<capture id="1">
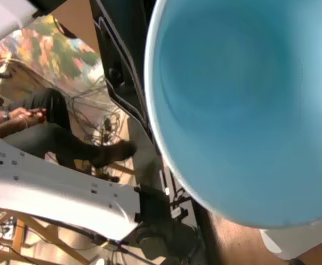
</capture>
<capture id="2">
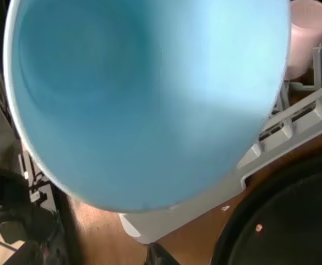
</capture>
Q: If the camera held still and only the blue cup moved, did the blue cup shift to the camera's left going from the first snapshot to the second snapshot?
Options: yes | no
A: yes
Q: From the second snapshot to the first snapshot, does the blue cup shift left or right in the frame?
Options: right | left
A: right
